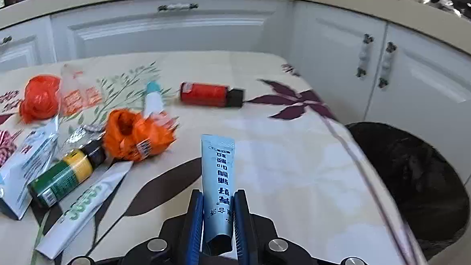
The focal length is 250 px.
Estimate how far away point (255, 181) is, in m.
0.178
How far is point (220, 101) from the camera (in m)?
0.265
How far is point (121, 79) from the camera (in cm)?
35.2
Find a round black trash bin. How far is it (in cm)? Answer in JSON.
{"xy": [427, 197], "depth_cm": 31.5}
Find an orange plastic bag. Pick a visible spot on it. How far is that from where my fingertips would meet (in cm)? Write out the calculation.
Where the fingertips would meet: at (221, 205), depth ≈ 12.9 cm
Orange plastic bag: at (134, 137), depth ≈ 17.7 cm
Forward = object depth - fingertip depth = 17.7 - 12.9 = 4.8 cm
Right of the fingertips ≈ -6.4 cm
Down from the fingertips ≈ -3.6 cm
Straight-line distance = √(forward² + right² + down²) = √(4.8² + (-6.4)² + (-3.6)²) = 8.8 cm
